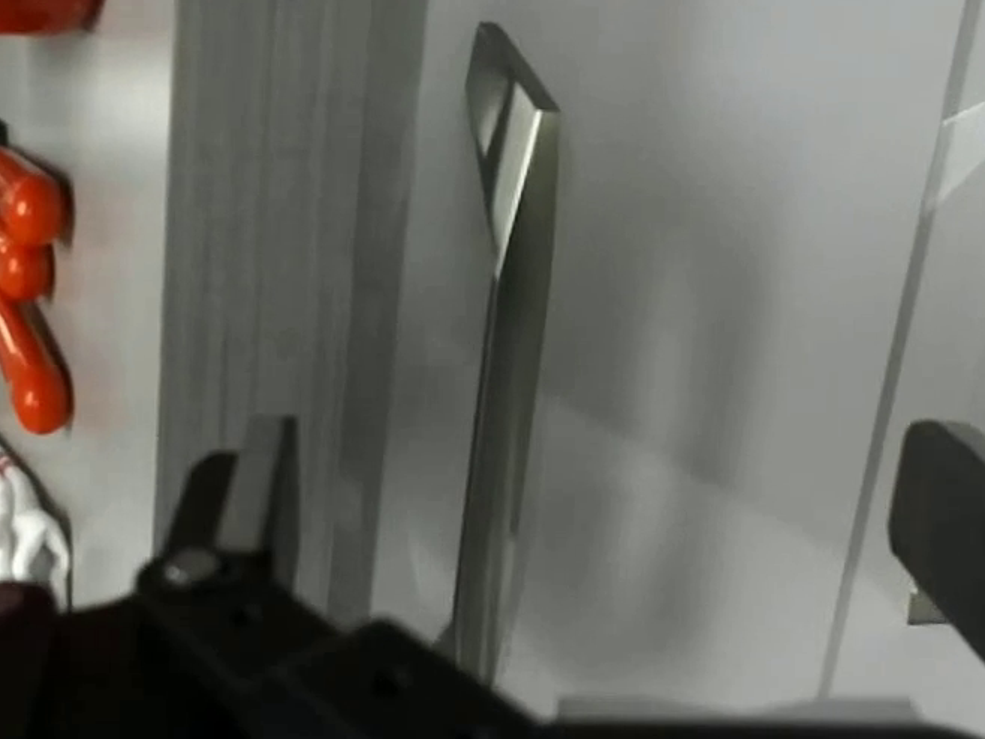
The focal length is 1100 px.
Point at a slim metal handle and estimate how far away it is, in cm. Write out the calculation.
Position in the image: (506, 99)
Endpoints: (495, 669), (514, 46)
Size in the image = √((514 - 495)² + (669 - 46)²) = 623 px
Physical size ≈ 14.4 cm
Depth = focal length · physical size / size in the image = 1100 · 14.4 / 623 = 25.4 cm
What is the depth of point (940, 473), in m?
0.150
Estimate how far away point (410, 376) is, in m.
0.254
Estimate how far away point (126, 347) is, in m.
0.224
